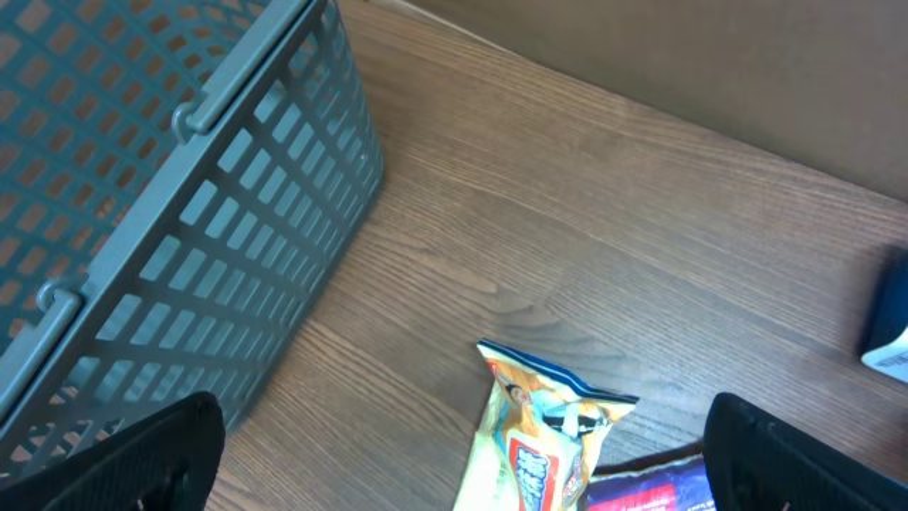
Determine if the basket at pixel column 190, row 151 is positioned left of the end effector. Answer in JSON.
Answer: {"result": true}
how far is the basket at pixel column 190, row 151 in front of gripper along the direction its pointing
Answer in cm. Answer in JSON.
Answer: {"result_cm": 14.9}
